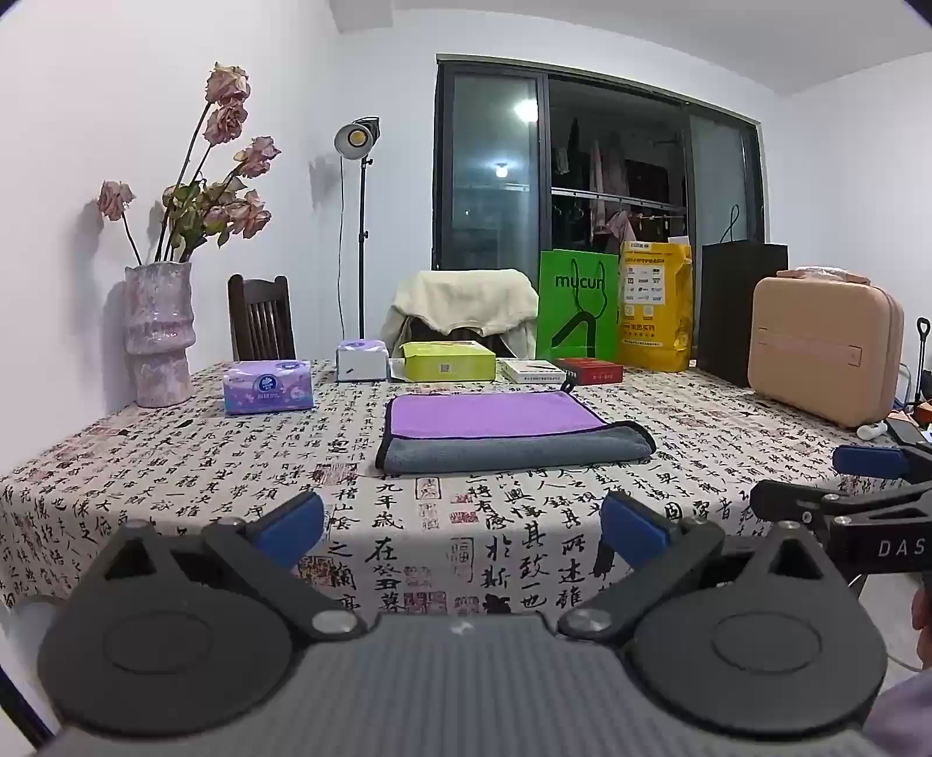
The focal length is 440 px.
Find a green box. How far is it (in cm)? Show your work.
Pixel: (449, 361)
Edge pixels: (404, 362), (495, 360)
Span in pixels = sqrt((495 - 404)^2 + (362 - 360)^2) = 91 px
Physical span: about 17.1 cm
Distance from the camera = focal length * physical span / span in pixels = 440 * 17.1 / 91 = 82.7 cm
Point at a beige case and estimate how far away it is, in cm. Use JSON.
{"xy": [822, 350], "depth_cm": 53.4}
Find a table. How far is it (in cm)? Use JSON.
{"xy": [175, 466], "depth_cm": 38.9}
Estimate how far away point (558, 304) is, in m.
0.94
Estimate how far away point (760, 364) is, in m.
0.69
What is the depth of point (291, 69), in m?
1.30
